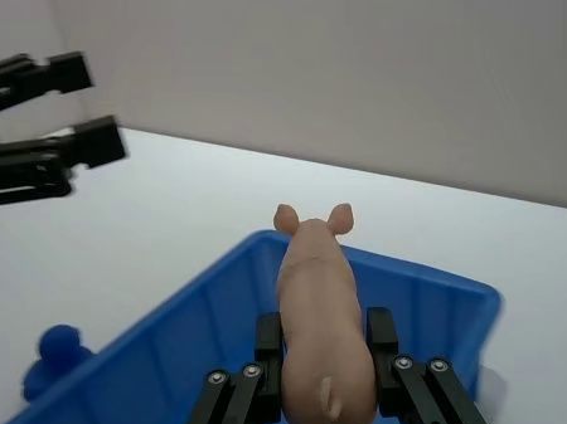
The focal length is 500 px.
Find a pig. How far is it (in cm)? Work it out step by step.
Position in the image: (315, 277)
Endpoints: (281, 318), (361, 314)
Size in the image = sqrt((361 - 281)^2 + (318 - 314)^2) = 80 px
Actual size ≈ 2.5 cm
Distance = focal length * actual size / size in the image = 500 * 2.5 / 80 = 15.6 cm
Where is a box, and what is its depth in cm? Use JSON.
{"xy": [150, 352], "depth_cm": 29.2}
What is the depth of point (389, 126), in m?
0.58
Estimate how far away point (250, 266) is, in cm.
35.6
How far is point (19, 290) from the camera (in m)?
0.47
